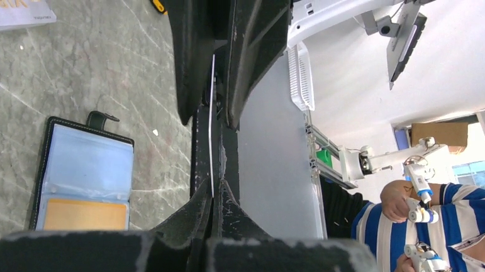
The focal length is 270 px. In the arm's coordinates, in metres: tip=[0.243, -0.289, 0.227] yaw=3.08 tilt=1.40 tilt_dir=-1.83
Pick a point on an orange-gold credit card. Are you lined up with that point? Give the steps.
Orange-gold credit card: at (72, 215)
Where the gripper would land if it went straight down: (67, 222)
Offset right in the picture ~ 0.003 m
Offset up in the picture ~ 0.008 m
Picture right, in the arm's axes = (cos(yaw), sin(yaw)) = (cos(3.08), sin(3.08)) = (-0.998, 0.062)
Picture up, in the arm's axes = (-sin(yaw), cos(yaw)) = (-0.062, -0.998)
Move = offset right * picture right + offset up * picture up = 0.003 * (-0.998, 0.062) + 0.008 * (-0.062, -0.998) = (-0.003, -0.008) m
Target = tip + move = (0.243, -0.289) + (-0.003, -0.008) = (0.240, -0.297) m
Length of the move = sqrt((-0.003)**2 + (-0.008)**2) = 0.009 m
Lined up (within 0.02 m)? 0.009 < 0.02, so yes
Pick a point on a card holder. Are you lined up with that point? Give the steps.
Card holder: at (86, 160)
Where the gripper would land if it went straight down: (67, 222)
Offset right in the picture ~ 0.004 m
Offset up in the picture ~ 0.069 m
Picture right, in the arm's axes = (cos(yaw), sin(yaw)) = (cos(3.08), sin(3.08)) = (-0.998, 0.062)
Picture up, in the arm's axes = (-sin(yaw), cos(yaw)) = (-0.062, -0.998)
Move = offset right * picture right + offset up * picture up = 0.004 * (-0.998, 0.062) + 0.069 * (-0.062, -0.998) = (-0.008, -0.069) m
Target = tip + move = (0.243, -0.289) + (-0.008, -0.069) = (0.235, -0.358) m
Length of the move = sqrt((-0.008)**2 + (-0.069)**2) = 0.069 m
Lined up (within 0.02 m)? 0.069 >= 0.02, so no
